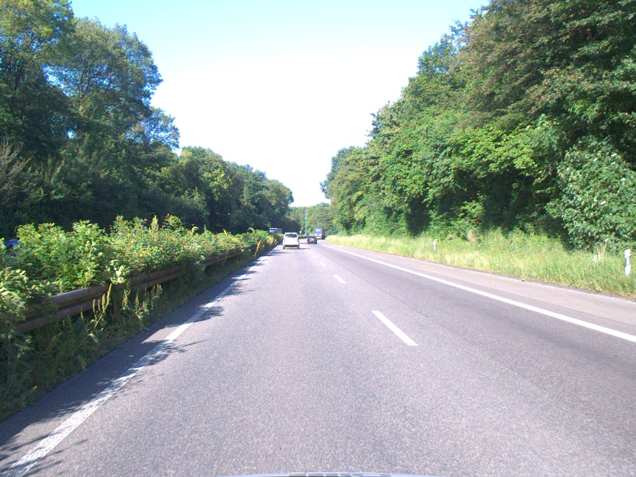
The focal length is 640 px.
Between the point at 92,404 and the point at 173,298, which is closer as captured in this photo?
the point at 92,404

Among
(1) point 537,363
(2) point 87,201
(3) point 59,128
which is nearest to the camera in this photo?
(1) point 537,363

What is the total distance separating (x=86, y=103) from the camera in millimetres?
72869

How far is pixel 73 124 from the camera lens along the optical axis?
73.5m

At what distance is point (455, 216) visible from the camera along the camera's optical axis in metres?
47.0

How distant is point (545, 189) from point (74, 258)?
2839 centimetres

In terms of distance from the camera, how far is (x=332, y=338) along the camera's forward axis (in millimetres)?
9459

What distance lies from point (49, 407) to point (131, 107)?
236 ft

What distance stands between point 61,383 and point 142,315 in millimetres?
3383

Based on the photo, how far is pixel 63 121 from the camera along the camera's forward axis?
237ft

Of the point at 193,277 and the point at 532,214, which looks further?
the point at 532,214

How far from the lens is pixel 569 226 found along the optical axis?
27.8m

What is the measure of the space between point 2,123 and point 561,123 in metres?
46.0

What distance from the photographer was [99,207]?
5832 centimetres

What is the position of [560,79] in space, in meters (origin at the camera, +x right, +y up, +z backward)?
(8.18, 5.12, -21.77)

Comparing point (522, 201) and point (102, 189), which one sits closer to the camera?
point (522, 201)

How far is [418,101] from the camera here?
59893 millimetres

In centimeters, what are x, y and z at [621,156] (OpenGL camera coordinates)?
(1102, 285, -2355)

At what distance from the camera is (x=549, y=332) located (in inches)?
401

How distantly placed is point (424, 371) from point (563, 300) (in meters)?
9.07

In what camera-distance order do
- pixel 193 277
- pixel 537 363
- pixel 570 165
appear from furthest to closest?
pixel 570 165 > pixel 193 277 > pixel 537 363

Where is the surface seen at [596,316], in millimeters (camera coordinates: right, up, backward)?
(5288, -1407, -12321)

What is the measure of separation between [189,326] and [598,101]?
18.1 meters
